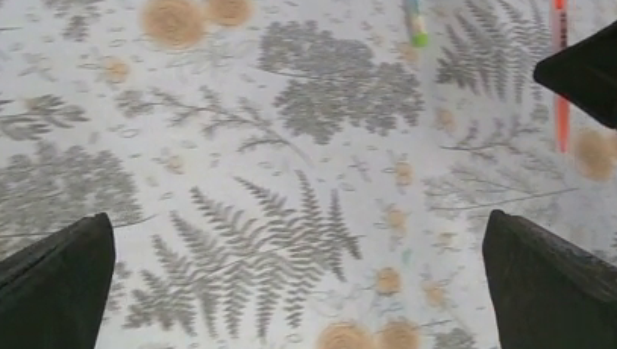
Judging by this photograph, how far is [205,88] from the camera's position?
1.362 ft

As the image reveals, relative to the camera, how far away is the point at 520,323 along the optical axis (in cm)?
12.5

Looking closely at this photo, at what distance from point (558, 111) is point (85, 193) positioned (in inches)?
15.13

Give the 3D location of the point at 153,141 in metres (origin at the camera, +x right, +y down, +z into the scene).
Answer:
(-0.093, -0.020, 0.393)

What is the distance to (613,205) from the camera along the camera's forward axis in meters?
0.551

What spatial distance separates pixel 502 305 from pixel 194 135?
0.295m

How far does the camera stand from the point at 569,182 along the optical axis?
0.534 m

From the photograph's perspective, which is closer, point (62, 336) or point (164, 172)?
point (62, 336)

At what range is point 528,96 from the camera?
0.537 meters

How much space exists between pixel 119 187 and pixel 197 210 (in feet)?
0.159

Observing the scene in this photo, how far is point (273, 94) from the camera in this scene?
1.427 feet

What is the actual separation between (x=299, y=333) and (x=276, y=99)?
0.497 feet

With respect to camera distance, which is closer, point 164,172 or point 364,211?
point 164,172

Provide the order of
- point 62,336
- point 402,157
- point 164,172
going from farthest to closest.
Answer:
point 402,157
point 164,172
point 62,336

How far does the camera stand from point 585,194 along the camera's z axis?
0.539 metres

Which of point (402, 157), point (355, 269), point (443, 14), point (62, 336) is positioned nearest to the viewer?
point (62, 336)

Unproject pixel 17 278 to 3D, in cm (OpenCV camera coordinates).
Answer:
(-4.5, 1.6, 10.1)

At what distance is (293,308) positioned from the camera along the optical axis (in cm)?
40.8

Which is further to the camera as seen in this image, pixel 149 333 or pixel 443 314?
pixel 443 314

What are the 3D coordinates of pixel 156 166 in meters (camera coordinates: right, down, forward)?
(-0.091, -0.005, 0.391)

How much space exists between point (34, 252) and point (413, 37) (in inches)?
16.49

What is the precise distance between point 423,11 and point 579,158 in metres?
0.183

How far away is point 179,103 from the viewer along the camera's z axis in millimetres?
405
